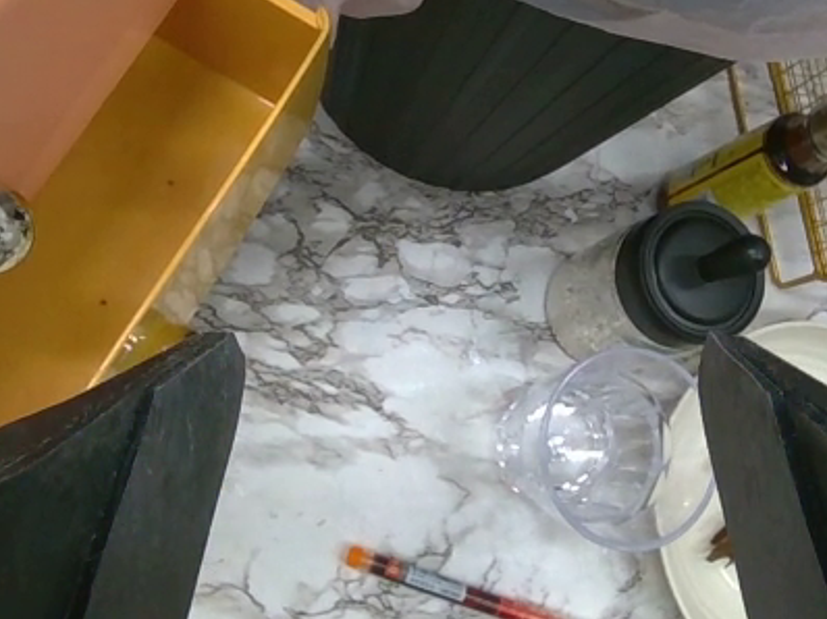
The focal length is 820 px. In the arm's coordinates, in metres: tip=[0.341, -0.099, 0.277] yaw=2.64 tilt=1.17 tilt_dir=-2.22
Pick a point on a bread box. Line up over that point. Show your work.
Bread box: pixel (42, 156)
Going straight down, the gripper lands at: (318, 429)
Error right in the picture ≈ -0.091 m
Error up in the picture ≈ 0.056 m
Picture right, in the arm's axes = (cos(yaw), sin(yaw)) = (cos(2.64), sin(2.64)) = (-0.877, 0.481)
Picture up, in the arm's axes = (-sin(yaw), cos(yaw)) = (-0.481, -0.877)
Move = error right * picture right + error up * picture up = -0.091 * (-0.877, 0.481) + 0.056 * (-0.481, -0.877) = (0.053, -0.093) m
Goal = tip + move = (0.341, -0.099) + (0.053, -0.093) = (0.394, -0.192) m
Length of the move = sqrt(0.053^2 + (-0.093)^2) = 0.107 m
Lined up to begin with (within 0.02 m)? 0.107 >= 0.02, so no
